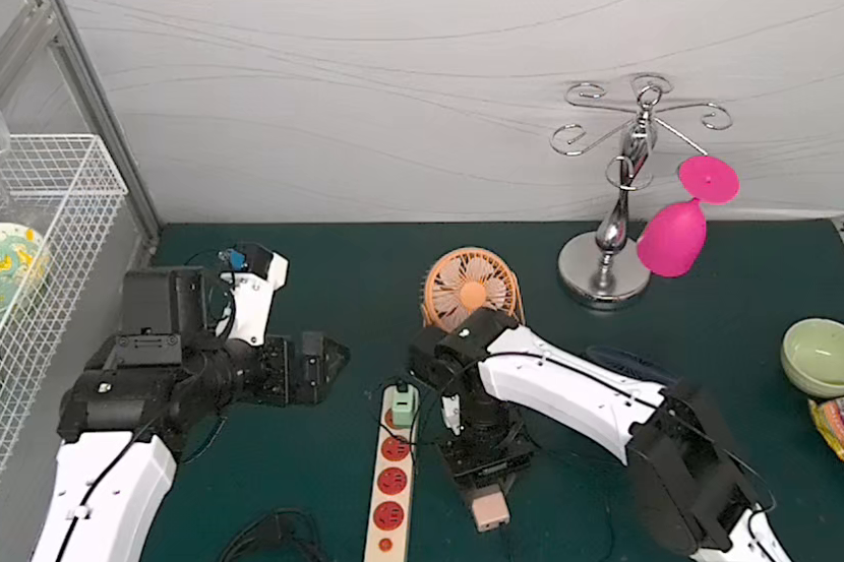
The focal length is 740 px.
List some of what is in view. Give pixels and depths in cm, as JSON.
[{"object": "silver glass holder stand", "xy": [603, 269], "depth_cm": 116.2}, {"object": "pink plastic wine glass", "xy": [672, 239], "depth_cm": 99.9}]
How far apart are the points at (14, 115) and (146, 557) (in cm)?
67.1
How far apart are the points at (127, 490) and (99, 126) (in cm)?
77.7
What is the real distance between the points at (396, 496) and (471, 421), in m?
0.171
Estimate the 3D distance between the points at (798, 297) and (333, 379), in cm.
77.9
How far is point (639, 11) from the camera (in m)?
0.986
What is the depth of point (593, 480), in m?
0.950
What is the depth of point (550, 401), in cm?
67.5
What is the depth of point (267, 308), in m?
0.687
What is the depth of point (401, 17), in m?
0.988
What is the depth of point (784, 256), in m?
1.211
